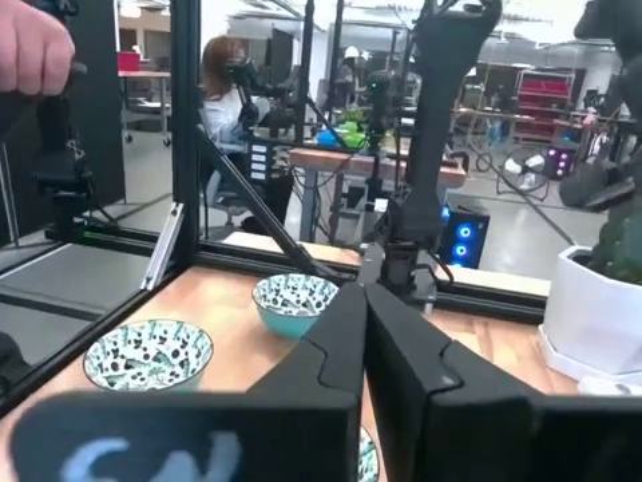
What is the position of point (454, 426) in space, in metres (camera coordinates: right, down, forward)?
(0.016, 0.022, 0.052)

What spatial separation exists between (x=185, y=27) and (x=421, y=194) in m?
0.444

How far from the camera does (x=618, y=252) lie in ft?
1.813

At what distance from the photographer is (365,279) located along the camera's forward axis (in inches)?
29.20

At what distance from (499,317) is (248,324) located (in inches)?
16.26

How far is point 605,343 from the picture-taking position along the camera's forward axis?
545 mm

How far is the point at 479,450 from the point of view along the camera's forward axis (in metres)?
0.046

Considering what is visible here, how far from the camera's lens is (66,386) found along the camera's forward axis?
0.480 metres

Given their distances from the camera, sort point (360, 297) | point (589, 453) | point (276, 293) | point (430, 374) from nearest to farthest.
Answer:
point (589, 453) < point (430, 374) < point (360, 297) < point (276, 293)

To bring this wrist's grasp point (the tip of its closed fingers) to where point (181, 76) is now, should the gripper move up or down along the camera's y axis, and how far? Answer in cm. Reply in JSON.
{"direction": "up", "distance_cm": 28.2}

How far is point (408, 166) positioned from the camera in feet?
2.089

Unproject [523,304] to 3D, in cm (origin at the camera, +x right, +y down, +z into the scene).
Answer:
(34.3, 10.8, 73.6)

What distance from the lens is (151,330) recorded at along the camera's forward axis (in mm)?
518

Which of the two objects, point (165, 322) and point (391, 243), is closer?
point (165, 322)

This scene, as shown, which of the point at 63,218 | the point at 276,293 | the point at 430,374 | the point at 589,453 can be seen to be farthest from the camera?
the point at 63,218

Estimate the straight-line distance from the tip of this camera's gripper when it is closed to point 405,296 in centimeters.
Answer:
62.6

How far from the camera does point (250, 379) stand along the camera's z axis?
53.6cm

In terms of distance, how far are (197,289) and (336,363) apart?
2.378 ft

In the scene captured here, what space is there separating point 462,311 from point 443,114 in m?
0.333

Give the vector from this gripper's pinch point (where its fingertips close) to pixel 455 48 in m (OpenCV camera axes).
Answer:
(0.163, -0.267, 0.454)

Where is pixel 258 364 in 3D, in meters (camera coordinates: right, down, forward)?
(-0.081, 0.161, 0.568)

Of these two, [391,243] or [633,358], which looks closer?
[633,358]

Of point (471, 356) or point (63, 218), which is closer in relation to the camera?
point (471, 356)

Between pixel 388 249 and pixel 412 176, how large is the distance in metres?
0.127

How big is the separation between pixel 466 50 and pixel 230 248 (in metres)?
0.552

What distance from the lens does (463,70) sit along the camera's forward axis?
575mm

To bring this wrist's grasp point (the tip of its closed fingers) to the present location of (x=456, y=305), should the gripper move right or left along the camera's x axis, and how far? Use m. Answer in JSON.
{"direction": "right", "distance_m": 0.219}
